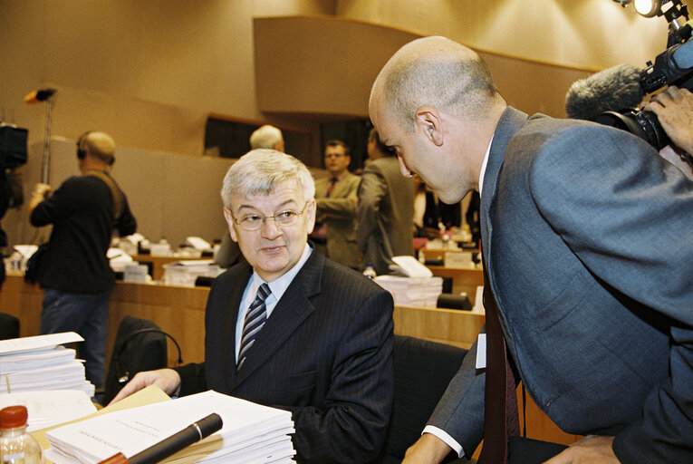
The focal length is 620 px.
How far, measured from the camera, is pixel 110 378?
2.38 meters

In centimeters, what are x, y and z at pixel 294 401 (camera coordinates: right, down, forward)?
(-13, 44, 161)

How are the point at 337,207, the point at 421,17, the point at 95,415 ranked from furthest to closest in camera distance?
the point at 421,17 > the point at 337,207 > the point at 95,415

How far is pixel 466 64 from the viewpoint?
1.15 metres

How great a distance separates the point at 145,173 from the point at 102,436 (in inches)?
307

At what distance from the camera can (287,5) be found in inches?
407

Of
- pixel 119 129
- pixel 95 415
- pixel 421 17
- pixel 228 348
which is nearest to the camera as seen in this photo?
pixel 95 415

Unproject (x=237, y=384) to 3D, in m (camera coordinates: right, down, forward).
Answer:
(-0.29, 0.41, 1.66)

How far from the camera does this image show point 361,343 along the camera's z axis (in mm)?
1594

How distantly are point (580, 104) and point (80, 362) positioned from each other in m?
1.54

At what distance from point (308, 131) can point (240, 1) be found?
2366 millimetres

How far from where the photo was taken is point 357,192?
443 cm

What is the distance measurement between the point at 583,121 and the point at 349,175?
393cm

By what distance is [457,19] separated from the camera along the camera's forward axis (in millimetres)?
10594

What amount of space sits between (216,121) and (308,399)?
8.71 meters

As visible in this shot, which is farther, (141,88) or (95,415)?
(141,88)

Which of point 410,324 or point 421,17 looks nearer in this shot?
point 410,324

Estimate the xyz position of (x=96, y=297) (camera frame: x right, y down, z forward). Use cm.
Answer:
(-149, 39, 371)

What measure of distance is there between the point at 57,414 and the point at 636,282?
1227 millimetres

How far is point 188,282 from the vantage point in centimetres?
400

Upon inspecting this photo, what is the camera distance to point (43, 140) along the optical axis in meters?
7.31

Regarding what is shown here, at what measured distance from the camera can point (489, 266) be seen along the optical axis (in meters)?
1.07

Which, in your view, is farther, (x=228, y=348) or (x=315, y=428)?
(x=228, y=348)
